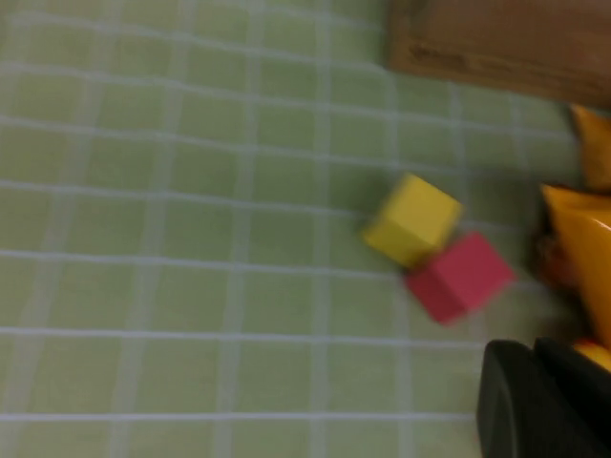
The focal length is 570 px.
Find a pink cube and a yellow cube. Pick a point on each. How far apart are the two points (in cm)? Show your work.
Pink cube: pixel (456, 281), depth ≈ 32.5 cm
Yellow cube: pixel (412, 226), depth ≈ 33.6 cm
Offset across the image ≈ 3.9 cm
Depth offset = 33.6 - 32.5 = 1.1 cm
Straight-line distance = √(offset across the image² + depth offset²) = √(3.9² + 1.1²) = 4.1 cm
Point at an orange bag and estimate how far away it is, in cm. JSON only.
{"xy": [579, 215], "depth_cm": 29.7}
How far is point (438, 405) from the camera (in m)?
0.334
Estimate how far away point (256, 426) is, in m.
0.304
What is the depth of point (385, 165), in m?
0.397
